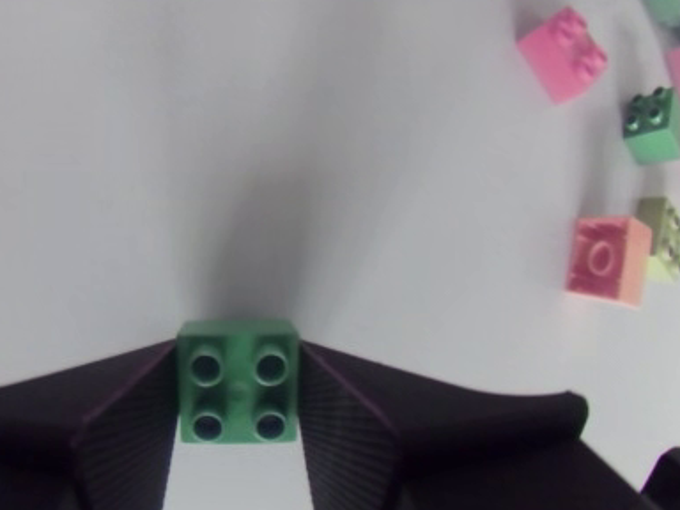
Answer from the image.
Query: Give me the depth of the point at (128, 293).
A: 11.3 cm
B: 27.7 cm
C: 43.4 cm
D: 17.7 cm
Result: A
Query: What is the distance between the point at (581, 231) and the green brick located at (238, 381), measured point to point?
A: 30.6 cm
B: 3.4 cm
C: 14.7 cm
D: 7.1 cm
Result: C
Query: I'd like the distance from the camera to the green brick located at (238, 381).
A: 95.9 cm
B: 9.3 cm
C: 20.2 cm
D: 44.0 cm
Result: B
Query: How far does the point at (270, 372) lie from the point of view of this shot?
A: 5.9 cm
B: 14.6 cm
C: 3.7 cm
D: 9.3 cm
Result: D
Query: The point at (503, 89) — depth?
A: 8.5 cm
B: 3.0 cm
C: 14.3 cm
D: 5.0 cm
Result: C
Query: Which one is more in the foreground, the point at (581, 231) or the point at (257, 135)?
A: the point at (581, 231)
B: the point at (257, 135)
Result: B
